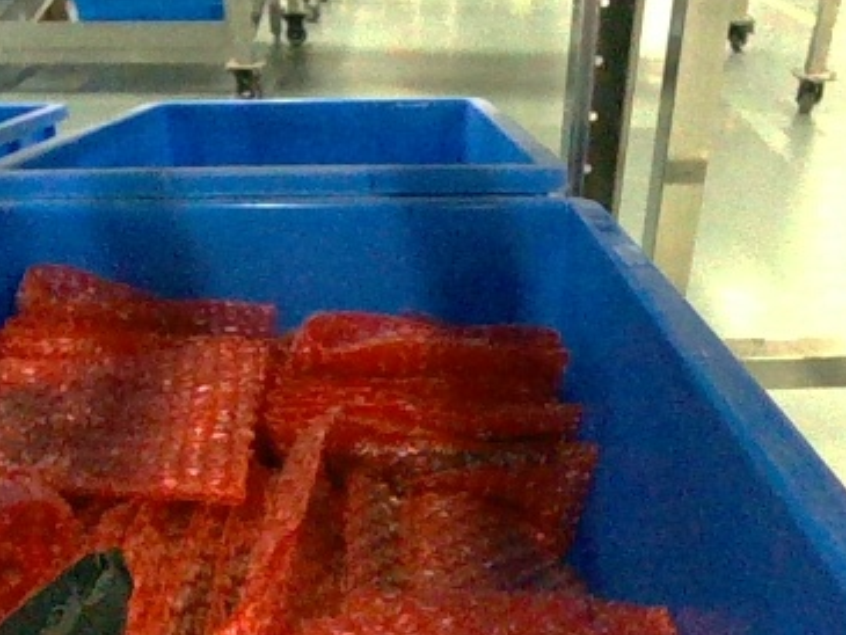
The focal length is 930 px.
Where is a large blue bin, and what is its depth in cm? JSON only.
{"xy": [188, 149], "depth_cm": 96.1}
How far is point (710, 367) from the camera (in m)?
0.29
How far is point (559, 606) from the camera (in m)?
0.28
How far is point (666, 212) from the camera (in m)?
0.79
